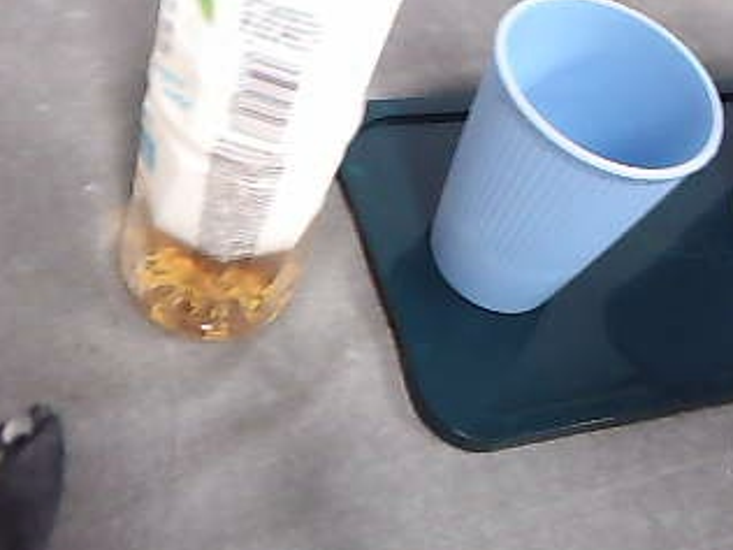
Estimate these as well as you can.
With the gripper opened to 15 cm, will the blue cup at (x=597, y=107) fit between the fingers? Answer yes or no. Yes
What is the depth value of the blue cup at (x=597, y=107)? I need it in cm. 40.4
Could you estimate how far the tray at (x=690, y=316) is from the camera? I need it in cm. 44.1
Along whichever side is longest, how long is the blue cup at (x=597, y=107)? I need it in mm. 117
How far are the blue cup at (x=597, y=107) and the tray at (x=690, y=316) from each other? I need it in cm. 10.3
